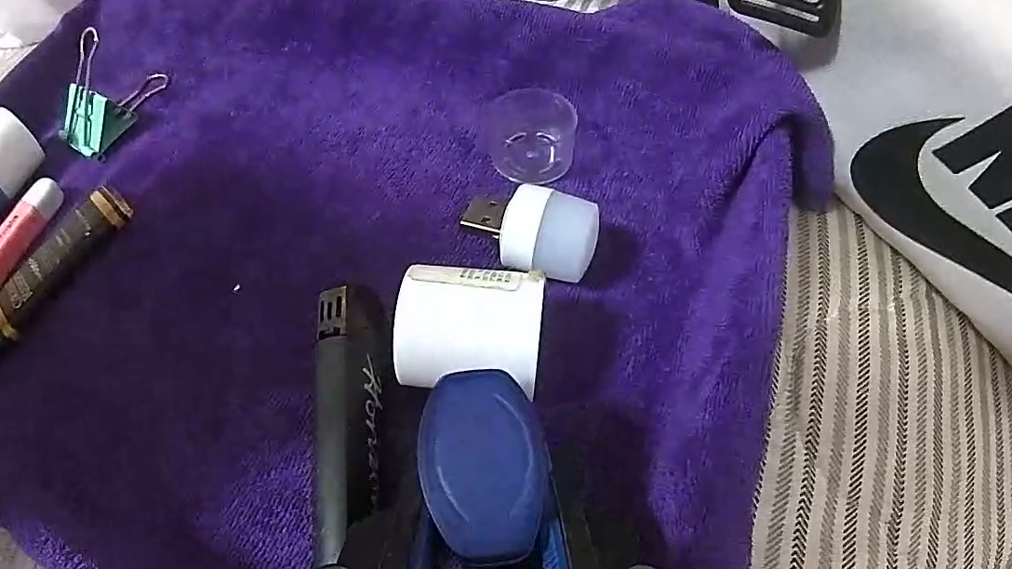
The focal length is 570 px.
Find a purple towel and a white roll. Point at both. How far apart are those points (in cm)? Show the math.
Purple towel: at (308, 152), depth ≈ 18.2 cm
White roll: at (458, 320), depth ≈ 11.9 cm
Offset across the image ≈ 8.0 cm
Depth offset = 18.2 - 11.9 = 6.3 cm
Total distance = √(offset across the image² + depth offset²) = √(8.0² + 6.3²) = 10.2 cm
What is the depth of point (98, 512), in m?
0.121
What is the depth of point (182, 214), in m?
0.171
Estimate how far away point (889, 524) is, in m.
0.122
